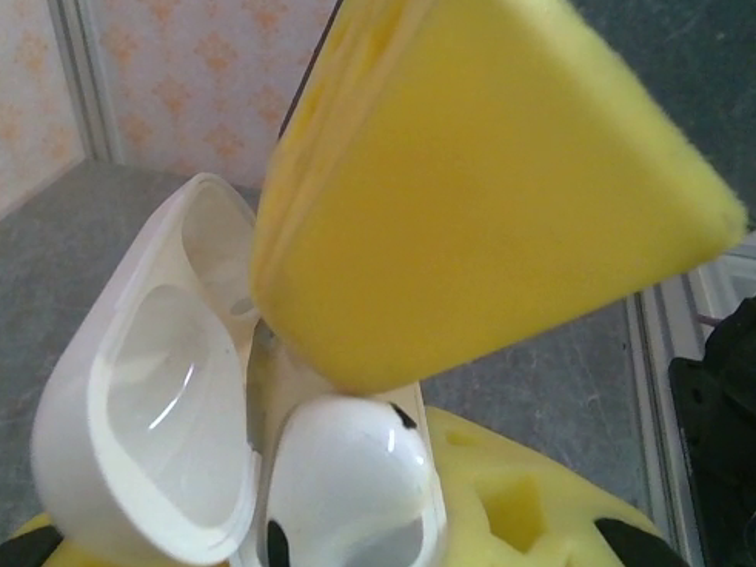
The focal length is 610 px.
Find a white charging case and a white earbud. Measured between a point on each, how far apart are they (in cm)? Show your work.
White charging case: pixel (145, 462), depth ≈ 4.8 cm
White earbud: pixel (353, 472), depth ≈ 5.5 cm
Offset in the image plane ≈ 1.7 cm
Depth offset = 5.5 - 4.8 = 0.7 cm
Total distance = sqrt(offset in the image plane^2 + depth offset^2) = sqrt(1.7^2 + 0.7^2) = 1.8 cm
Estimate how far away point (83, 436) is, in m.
0.046
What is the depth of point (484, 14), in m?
0.045
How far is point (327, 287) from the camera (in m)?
0.056
